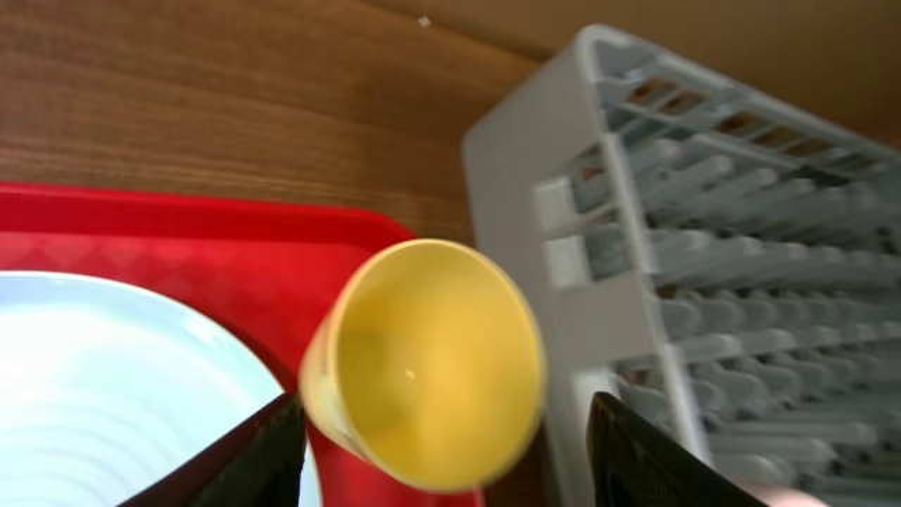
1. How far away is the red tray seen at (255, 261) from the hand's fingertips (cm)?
Approximately 14.4 cm
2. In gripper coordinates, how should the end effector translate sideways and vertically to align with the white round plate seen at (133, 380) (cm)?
11.5 cm to the left, 4.2 cm down
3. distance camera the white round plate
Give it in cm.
Approximately 16.5 cm
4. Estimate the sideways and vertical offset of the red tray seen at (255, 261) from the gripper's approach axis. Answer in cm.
8.8 cm to the left, 2.1 cm down
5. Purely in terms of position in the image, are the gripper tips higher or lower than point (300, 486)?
Higher
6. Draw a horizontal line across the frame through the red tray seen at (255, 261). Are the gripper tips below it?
Yes
